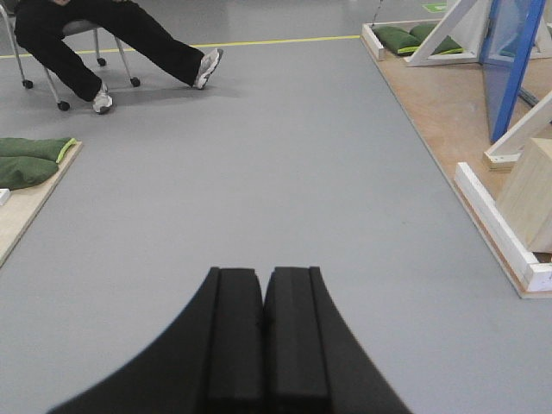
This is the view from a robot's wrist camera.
Which is closer: the spot at pixel x=533, y=294, the spot at pixel x=373, y=165?
The spot at pixel x=533, y=294.
The spot at pixel x=161, y=233 or the spot at pixel x=147, y=36: which one is nearer the camera?
The spot at pixel x=161, y=233.
What's the distance between the spot at pixel x=147, y=36 and the spot at pixel x=17, y=400? Measure in metres.
1.82 meters.
Taking depth into account, what's the distance between the spot at pixel x=297, y=184 and the spot at pixel x=161, y=233? Measure in metres.
0.55 meters.
how far is the spot at pixel x=235, y=69 from the spot at pixel x=373, y=165 in real life
Measure in metres.
1.33 meters.
What's the range from the camera to the spot at pixel x=17, y=400? Measure in metres.
1.03 meters.
How far back from the lens is the spot at pixel x=235, y=69? Measure in metres.
2.71 meters.
